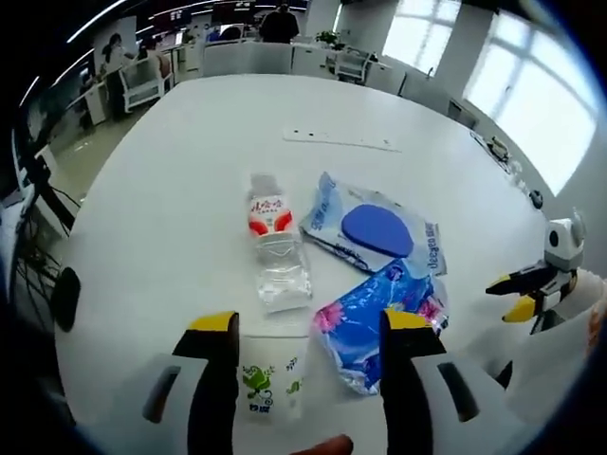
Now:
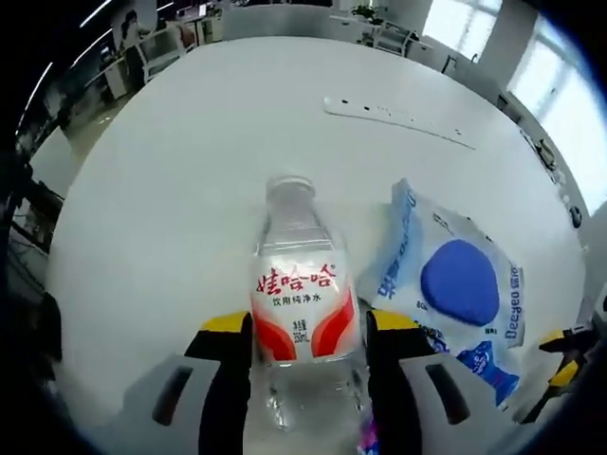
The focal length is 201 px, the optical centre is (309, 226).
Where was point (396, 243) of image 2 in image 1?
[319, 203]
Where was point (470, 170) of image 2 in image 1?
[393, 167]
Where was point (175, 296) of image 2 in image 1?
[195, 240]
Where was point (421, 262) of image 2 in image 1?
[341, 215]
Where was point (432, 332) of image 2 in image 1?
[354, 254]
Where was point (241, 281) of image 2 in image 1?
[236, 228]
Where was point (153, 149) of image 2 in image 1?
[169, 161]
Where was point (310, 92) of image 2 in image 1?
[275, 124]
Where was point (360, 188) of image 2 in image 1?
[304, 181]
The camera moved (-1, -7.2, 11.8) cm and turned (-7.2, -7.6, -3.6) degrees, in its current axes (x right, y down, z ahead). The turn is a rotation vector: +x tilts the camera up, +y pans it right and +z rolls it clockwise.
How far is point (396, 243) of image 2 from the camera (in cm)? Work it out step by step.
In image 1: (319, 203)
Lens distortion: too large to triangulate
Estimated depth ≈ 13.1 cm
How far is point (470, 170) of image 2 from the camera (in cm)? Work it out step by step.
In image 1: (393, 167)
Lens distortion: too large to triangulate
Estimated depth ≈ 22.3 cm
